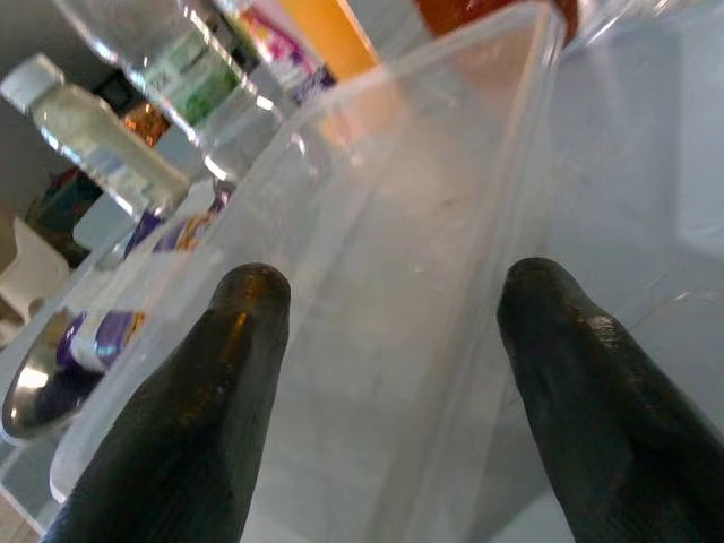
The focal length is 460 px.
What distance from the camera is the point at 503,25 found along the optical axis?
0.551 ft

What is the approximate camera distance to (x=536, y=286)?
0.295 ft

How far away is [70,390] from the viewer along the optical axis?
0.802 ft

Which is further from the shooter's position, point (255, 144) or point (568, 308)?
point (255, 144)

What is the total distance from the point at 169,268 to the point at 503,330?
0.541 feet

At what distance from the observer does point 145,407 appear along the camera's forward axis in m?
0.06

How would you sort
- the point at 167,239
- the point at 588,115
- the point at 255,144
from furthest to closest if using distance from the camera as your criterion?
1. the point at 255,144
2. the point at 167,239
3. the point at 588,115

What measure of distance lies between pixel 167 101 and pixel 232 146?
0.04m

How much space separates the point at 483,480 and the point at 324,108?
0.604ft

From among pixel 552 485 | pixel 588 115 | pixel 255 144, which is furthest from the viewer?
pixel 255 144

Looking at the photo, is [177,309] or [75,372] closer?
[177,309]

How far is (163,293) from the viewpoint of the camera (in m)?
0.20

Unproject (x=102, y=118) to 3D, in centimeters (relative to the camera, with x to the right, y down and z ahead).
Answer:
(-19.4, -11.1, 34.1)

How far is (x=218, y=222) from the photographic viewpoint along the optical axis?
210 mm

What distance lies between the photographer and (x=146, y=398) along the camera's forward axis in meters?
0.06

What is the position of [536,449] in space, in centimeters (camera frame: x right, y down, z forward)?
(3.4, 3.6, 8.9)

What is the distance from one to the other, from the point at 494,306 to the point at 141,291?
16.8 centimetres

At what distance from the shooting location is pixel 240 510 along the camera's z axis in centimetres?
6.8

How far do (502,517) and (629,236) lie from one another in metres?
0.08

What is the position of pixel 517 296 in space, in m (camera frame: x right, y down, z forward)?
(0.031, 0.006, 0.093)

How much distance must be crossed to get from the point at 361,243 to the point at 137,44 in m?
0.18

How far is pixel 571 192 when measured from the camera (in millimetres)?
139

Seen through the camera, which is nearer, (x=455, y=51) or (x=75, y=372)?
(x=455, y=51)
